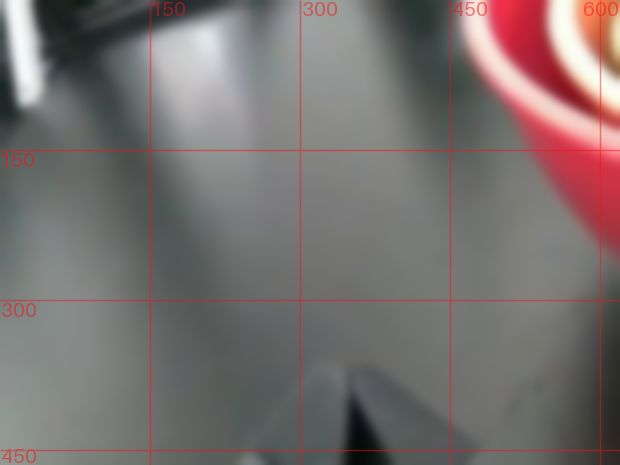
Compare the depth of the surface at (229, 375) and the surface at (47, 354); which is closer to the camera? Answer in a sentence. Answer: Between the surface at (229, 375) and the surface at (47, 354), the one more in the foreground is the surface at (229, 375).
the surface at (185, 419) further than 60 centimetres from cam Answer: no
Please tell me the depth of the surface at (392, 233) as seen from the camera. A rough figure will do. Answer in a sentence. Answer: Relative to the camera, the surface at (392, 233) sits at a depth of 32 centimetres.
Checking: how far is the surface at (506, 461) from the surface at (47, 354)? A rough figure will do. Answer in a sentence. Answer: From the surface at (506, 461) to the surface at (47, 354) it is 23 centimetres.
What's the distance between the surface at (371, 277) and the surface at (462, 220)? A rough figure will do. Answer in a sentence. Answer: The direct distance between the surface at (371, 277) and the surface at (462, 220) works out to 5 centimetres.
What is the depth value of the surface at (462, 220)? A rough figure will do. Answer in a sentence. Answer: From where the picture was taken, the surface at (462, 220) is about 31 centimetres away.
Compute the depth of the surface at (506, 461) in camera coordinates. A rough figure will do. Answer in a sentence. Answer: From the viewpoint of this photo, the surface at (506, 461) is 21 centimetres away.
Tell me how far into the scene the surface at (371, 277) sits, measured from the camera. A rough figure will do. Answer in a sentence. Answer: The estimated depth of the surface at (371, 277) from the camera is 30 centimetres.
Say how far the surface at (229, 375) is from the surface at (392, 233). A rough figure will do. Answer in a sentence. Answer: The direct distance between the surface at (229, 375) and the surface at (392, 233) works out to 10 centimetres.
